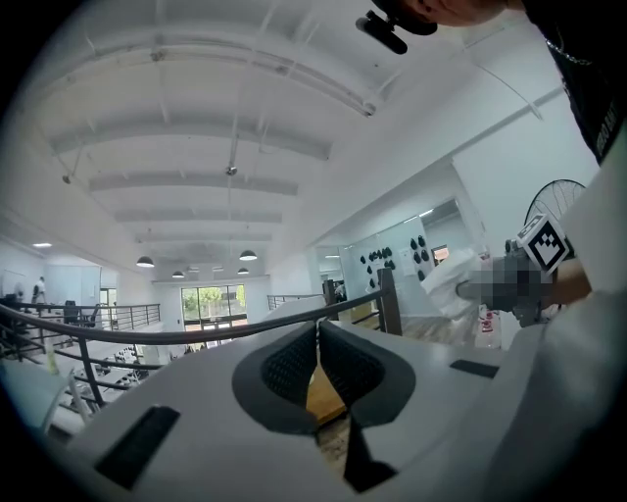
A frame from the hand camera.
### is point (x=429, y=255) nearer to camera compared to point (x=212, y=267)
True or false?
True.

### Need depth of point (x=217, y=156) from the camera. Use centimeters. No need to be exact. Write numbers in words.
Two hundred twenty-two centimetres.

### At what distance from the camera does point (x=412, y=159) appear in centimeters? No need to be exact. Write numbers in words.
One hundred twenty-seven centimetres.

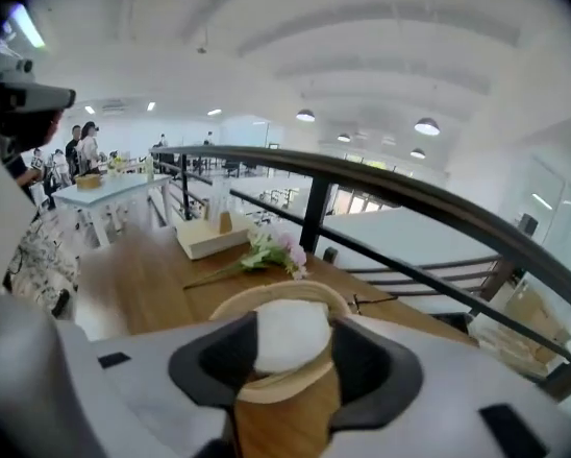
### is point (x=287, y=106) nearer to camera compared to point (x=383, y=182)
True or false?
False.

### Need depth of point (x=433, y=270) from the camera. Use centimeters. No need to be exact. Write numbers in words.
One hundred nine centimetres.

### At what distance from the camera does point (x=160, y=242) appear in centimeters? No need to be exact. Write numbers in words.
Forty-two centimetres.

